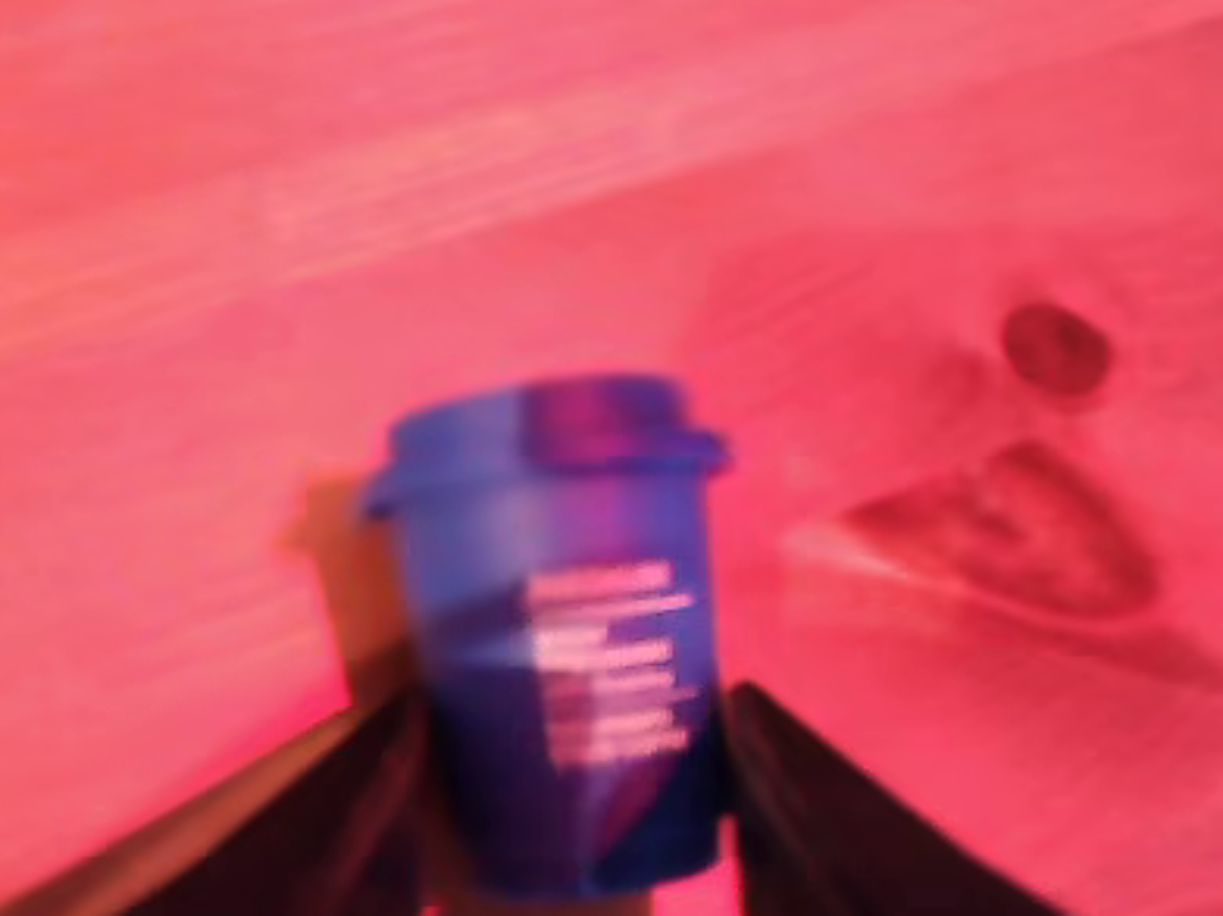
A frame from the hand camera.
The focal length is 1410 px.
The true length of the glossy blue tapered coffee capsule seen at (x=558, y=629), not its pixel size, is 0.043 meters.
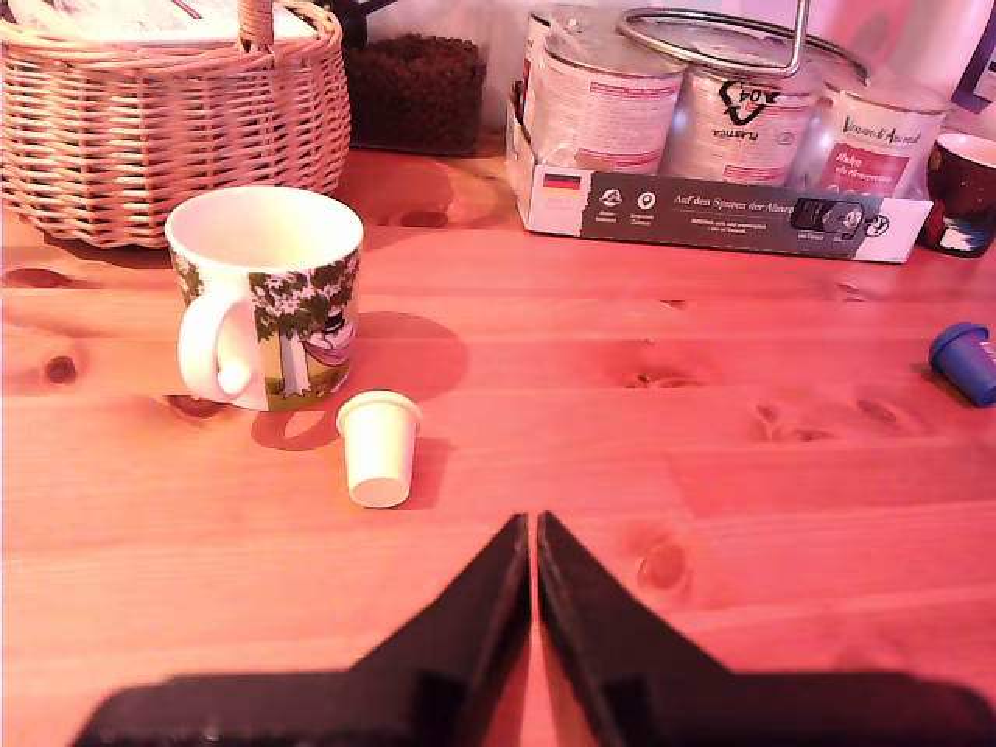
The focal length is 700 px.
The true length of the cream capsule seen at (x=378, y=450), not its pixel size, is 0.049 meters.
